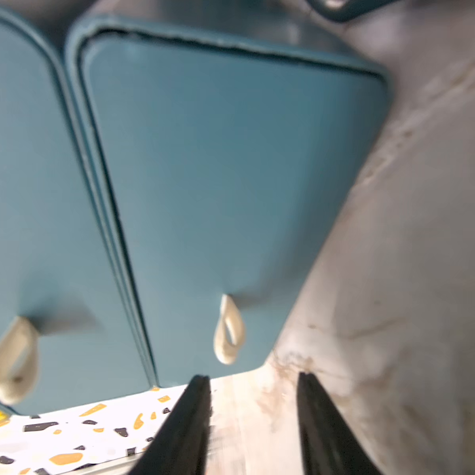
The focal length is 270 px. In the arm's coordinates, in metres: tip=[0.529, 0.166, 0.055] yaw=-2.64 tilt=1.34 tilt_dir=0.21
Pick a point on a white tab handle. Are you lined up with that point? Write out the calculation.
White tab handle: at (10, 363)
Going straight down, the gripper lands at: (339, 373)
Offset right in the image ≈ -0.013 m
Offset up in the image ≈ 0.013 m
Image right, in the arm's axes = (cos(yaw), sin(yaw)) = (cos(-2.64), sin(-2.64)) = (-0.877, -0.481)
Image up, in the arm's axes = (-sin(yaw), cos(yaw)) = (0.481, -0.877)
Move = offset right × image right + offset up × image up = -0.013 × (-0.877, -0.481) + 0.013 × (0.481, -0.877) = (0.018, -0.005) m
Goal = tip + move = (0.529, 0.166) + (0.018, -0.005) = (0.547, 0.161) m
Length of the move = √(0.018² + (-0.005)²) = 0.019 m
Lined up (within 0.02 m)? 0.019 < 0.02, so yes
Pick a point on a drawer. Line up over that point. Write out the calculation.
Drawer: at (234, 111)
Going straight down, the gripper lands at: (339, 373)
Offset right in the image ≈ 0.019 m (measured parallel to the ground, though from here the point appears left of the landing spot)
Offset up in the image ≈ 0.082 m
Image right, in the arm's axes = (cos(yaw), sin(yaw)) = (cos(-2.64), sin(-2.64)) = (-0.877, -0.481)
Image up, in the arm's axes = (-sin(yaw), cos(yaw)) = (0.481, -0.877)
Move = offset right × image right + offset up × image up = 0.019 × (-0.877, -0.481) + 0.082 × (0.481, -0.877) = (0.023, -0.081) m
Goal = tip + move = (0.529, 0.166) + (0.023, -0.081) = (0.552, 0.085) m
Length of the move = √(0.023² + (-0.081)²) = 0.084 m
Lined up to begin with (within 0.02 m)? 0.084 ≥ 0.02, so no
